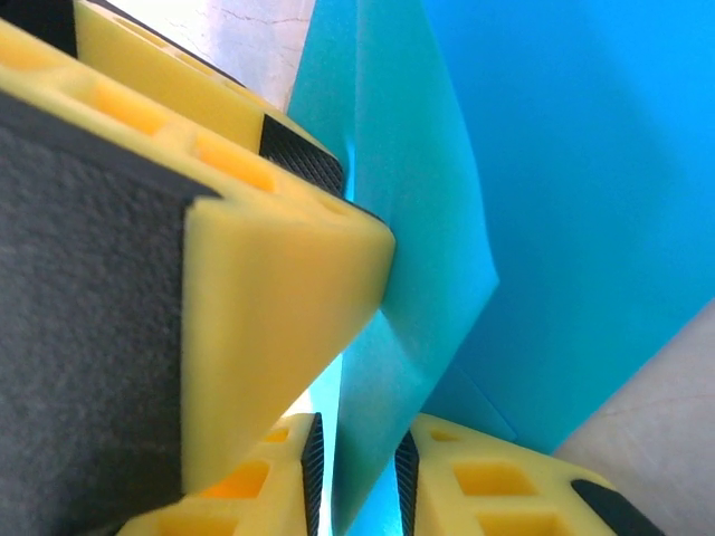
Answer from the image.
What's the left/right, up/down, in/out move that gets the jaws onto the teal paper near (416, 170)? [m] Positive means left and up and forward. -0.008, +0.057, -0.001
